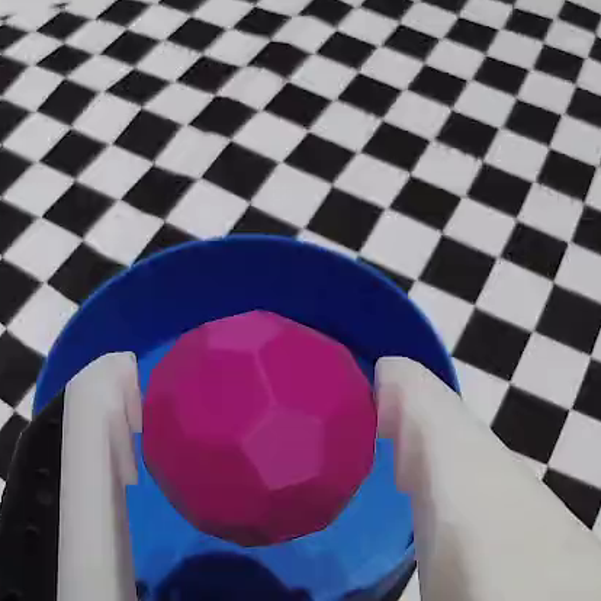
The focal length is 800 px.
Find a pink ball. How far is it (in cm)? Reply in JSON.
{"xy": [260, 415], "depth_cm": 11.1}
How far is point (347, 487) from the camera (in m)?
0.12
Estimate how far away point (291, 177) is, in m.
0.27
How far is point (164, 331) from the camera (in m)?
0.23
